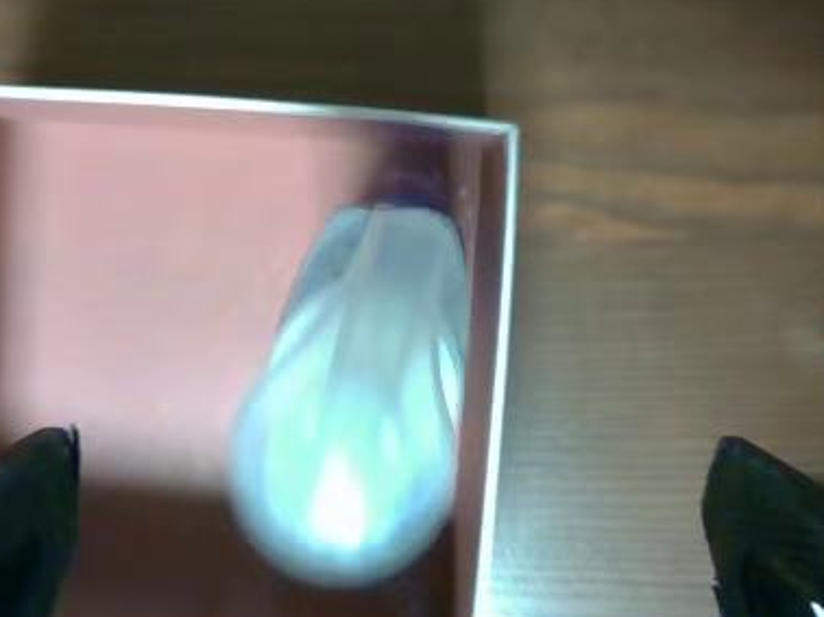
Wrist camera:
Give the along-axis distance from the fingertip plane to the container seen at (49,238).
Answer: Roughly 18.2 centimeters ahead of the tips.
Would you say the container seen at (49,238) is left or right of the gripper?
Answer: Going by the photo, left.
